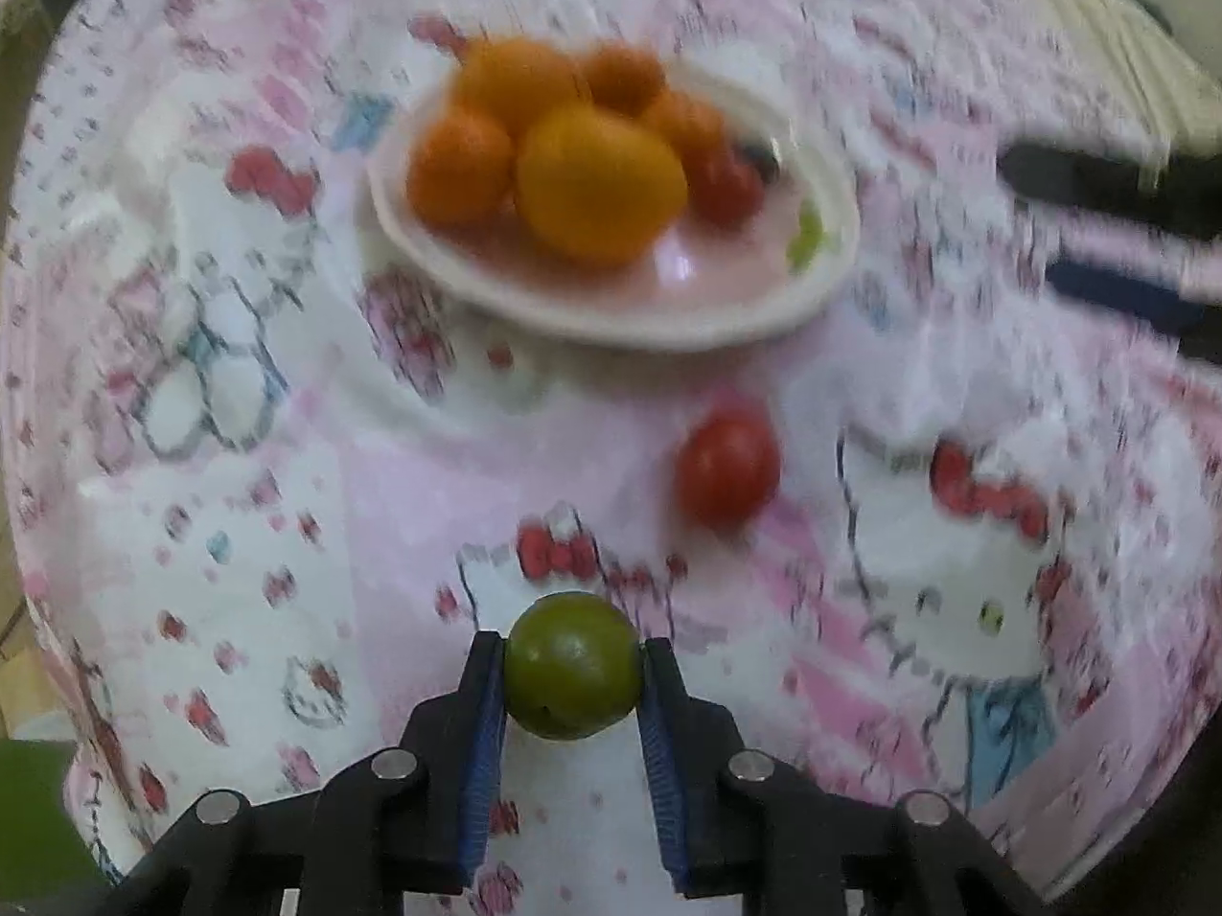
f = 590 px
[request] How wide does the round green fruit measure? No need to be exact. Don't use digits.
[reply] twenty-six millimetres
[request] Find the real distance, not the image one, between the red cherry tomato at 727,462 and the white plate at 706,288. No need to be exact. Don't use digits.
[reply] eighty-two millimetres
